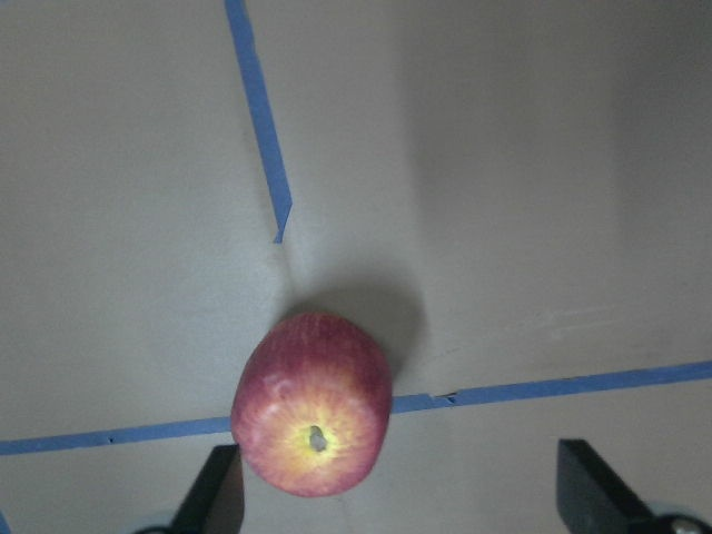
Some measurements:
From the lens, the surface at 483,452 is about 281 millimetres away.
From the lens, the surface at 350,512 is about 303 millimetres away.
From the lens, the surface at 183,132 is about 243 millimetres away.
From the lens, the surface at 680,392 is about 258 millimetres away.
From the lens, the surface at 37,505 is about 328 millimetres away.
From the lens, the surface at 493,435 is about 277 millimetres away.
